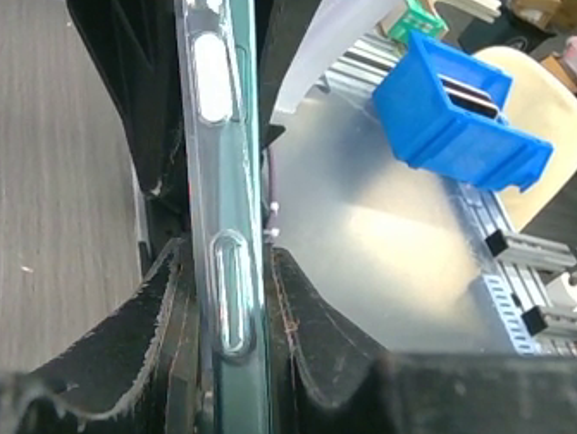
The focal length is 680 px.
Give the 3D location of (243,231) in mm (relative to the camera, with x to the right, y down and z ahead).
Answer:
(-7, 2, 111)

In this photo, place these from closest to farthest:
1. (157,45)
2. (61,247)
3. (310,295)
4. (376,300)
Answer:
(310,295), (157,45), (61,247), (376,300)

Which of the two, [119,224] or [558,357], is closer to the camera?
[558,357]

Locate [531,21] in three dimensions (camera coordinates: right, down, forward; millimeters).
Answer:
(1301, -1053, 3644)

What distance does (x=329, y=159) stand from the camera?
2.709 ft

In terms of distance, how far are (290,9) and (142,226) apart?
421 millimetres

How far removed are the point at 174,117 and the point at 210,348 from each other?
0.346 feet

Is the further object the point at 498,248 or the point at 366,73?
the point at 366,73

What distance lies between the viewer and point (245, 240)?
0.110 meters

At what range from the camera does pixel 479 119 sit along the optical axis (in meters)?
0.849

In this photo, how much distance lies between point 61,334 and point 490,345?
49.4 centimetres

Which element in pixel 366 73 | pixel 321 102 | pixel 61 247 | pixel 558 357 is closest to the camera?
pixel 558 357

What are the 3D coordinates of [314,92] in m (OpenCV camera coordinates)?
(0.034, -0.168, 0.900)

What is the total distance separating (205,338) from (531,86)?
1.572 metres

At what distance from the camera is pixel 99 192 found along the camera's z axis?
59.0cm

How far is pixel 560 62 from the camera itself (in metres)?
3.458

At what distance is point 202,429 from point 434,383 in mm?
71

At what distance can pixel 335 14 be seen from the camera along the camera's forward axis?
48.9cm

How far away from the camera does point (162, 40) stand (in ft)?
0.616

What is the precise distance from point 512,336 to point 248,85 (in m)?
0.762

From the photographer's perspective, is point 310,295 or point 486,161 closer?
point 310,295

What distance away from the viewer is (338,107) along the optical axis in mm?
911

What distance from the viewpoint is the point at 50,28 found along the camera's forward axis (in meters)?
0.680
